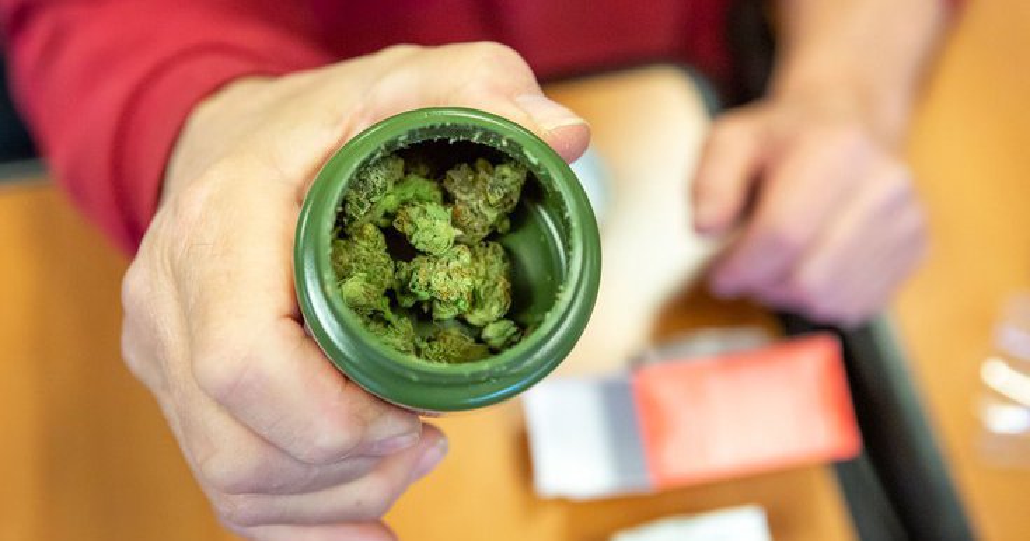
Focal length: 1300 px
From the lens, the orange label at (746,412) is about 47.3 centimetres away.
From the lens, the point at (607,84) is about 53.1 centimetres away.
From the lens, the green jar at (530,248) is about 29.7 centimetres away.
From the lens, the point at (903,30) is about 56.3 centimetres away.
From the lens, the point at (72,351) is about 47.0 centimetres away.
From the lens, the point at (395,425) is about 30.0 centimetres away.
